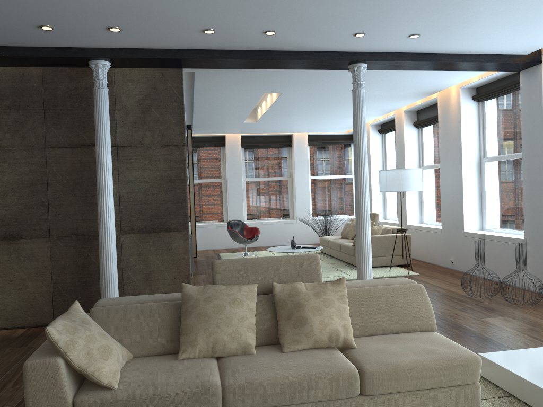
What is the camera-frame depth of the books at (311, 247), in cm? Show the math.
Edges: (300, 247), (320, 247)
Real span across the line of sight ≈ 37.3 cm
Apparent span = 320 - 300 = 20 px
Focal length ≈ 470 px
Distance = focal length · real span / apparent span = 470 · 37.3 / 20 = 876.5 cm
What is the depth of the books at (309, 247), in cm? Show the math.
Edges: (301, 247), (319, 247)
Real span across the line of sight ≈ 33.5 cm
Apparent span = 319 - 301 = 18 px
Distance = focal length · real span / apparent span = 470 · 33.5 / 18 = 874.7 cm
